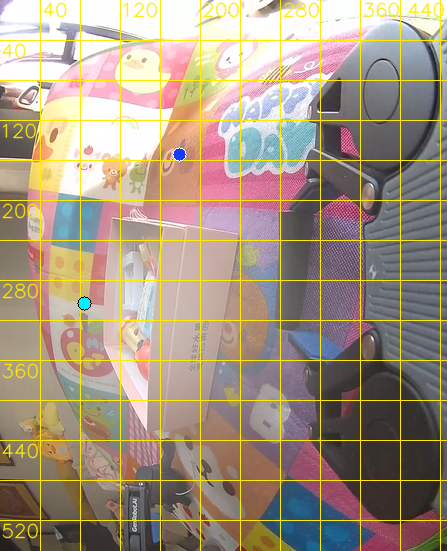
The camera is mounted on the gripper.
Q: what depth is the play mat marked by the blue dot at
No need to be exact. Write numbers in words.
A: Thirty-one centimetres.
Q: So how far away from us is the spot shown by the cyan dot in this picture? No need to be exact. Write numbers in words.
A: Forty-four centimetres.
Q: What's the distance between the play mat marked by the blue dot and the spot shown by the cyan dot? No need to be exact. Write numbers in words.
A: Thirty-three centimetres.
